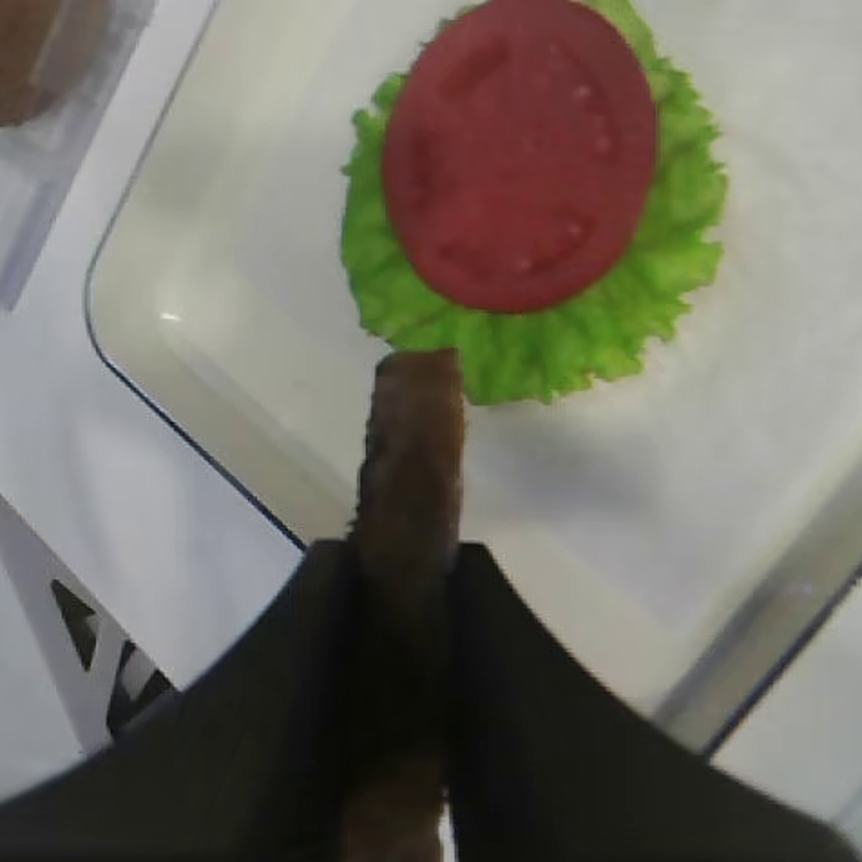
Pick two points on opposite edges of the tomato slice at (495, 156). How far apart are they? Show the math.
Real span: about 7.8 cm
Edges: (384, 156), (654, 156)
Span in pixels = 654 - 384 = 270 px
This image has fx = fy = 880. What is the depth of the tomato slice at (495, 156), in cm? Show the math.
Depth = focal length * real span / span in pixels = 880 * 7.8 / 270 = 25.4 cm
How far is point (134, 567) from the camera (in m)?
0.350
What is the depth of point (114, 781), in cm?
6.3
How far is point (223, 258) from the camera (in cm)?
32.4
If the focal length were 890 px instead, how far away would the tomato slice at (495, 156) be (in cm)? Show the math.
Depth = focal length * real span / span in pixels = 890 * 7.8 / 270 = 25.7 cm
